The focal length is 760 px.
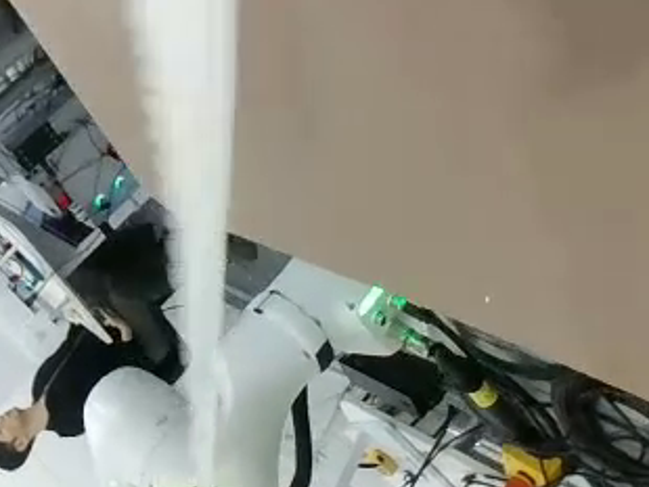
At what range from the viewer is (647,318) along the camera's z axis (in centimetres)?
41.7

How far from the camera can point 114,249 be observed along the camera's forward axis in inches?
110.05

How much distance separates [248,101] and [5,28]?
2.016m

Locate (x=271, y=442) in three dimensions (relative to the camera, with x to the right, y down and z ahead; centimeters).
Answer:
(-5.7, 21.5, 80.6)

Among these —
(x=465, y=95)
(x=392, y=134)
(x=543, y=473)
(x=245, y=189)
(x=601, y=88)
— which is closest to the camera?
(x=601, y=88)

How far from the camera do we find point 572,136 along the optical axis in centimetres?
36.2

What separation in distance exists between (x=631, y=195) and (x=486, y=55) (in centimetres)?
9.9

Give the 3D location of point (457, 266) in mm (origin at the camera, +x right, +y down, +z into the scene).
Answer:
(93, 15, 530)

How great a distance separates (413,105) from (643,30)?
0.548ft

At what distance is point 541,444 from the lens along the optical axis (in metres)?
0.939

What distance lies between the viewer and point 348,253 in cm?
64.0

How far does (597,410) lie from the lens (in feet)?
2.676

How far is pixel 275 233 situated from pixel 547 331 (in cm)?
29.3

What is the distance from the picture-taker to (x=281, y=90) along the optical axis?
0.518 metres

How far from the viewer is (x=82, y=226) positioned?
292.2 cm

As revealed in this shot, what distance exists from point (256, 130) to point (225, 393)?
0.321 m

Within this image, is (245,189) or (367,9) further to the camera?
(245,189)

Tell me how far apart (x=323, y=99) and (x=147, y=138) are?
0.315 metres

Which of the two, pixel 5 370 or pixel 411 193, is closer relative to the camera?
pixel 411 193

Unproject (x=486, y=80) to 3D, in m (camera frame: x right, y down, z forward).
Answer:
(0.082, -0.084, 0.375)

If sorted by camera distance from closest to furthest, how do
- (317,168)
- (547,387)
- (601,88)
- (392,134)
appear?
(601,88) → (392,134) → (317,168) → (547,387)

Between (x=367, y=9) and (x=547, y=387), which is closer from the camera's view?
(x=367, y=9)

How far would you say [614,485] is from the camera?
85.1 centimetres
